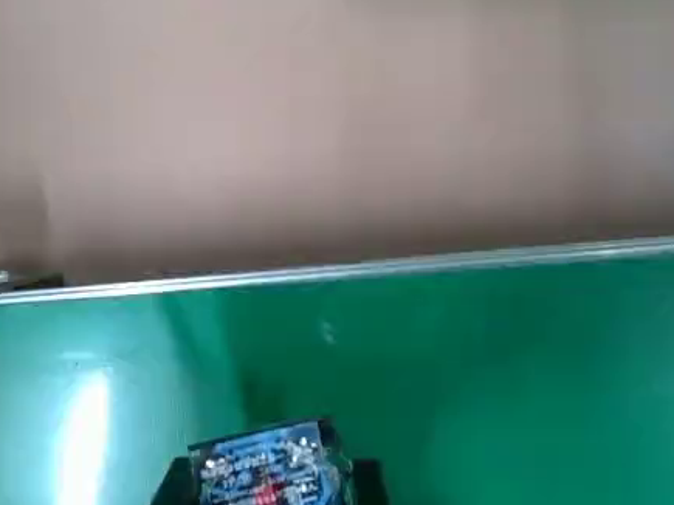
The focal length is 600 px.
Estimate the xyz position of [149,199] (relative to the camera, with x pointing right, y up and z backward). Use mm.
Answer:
(-78, 22, -246)

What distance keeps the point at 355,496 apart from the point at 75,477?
0.343ft

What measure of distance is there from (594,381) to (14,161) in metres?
0.23

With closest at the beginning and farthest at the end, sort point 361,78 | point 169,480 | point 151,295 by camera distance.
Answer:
point 169,480
point 151,295
point 361,78

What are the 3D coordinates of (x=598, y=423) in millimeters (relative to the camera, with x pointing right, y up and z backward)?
(81, -53, -188)

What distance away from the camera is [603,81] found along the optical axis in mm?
244

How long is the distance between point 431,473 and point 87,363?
113 millimetres

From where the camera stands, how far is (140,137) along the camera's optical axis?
24.3 centimetres

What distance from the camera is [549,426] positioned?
187 mm

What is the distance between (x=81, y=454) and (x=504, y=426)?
13.3 centimetres

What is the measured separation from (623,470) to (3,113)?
0.868 ft

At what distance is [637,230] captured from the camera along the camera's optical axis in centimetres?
25.0

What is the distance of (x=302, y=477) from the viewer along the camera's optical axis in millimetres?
137

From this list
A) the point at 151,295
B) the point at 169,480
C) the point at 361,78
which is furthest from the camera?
the point at 361,78

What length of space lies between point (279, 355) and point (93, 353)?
0.06 m

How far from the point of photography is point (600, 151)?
0.25 metres

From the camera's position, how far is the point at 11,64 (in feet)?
0.79

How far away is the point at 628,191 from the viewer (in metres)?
0.25

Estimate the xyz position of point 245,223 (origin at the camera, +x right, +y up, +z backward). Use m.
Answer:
(-0.038, 0.012, -0.247)

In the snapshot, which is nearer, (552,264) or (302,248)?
(552,264)

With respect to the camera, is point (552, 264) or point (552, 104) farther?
point (552, 104)

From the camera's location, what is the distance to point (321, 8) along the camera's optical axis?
0.24m
